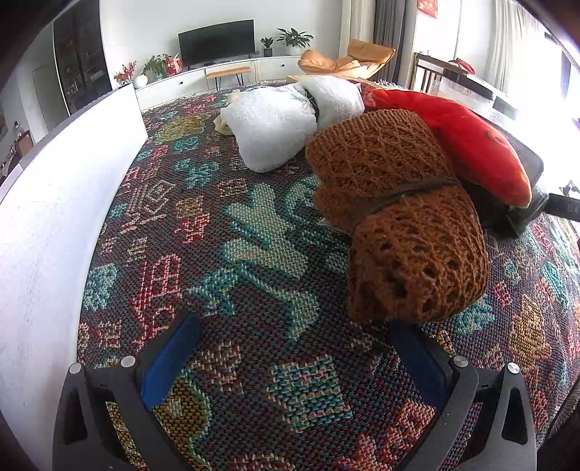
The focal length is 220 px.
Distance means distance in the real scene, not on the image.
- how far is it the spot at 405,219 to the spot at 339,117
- ~162 millimeters.
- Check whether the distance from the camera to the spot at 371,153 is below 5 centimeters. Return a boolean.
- False
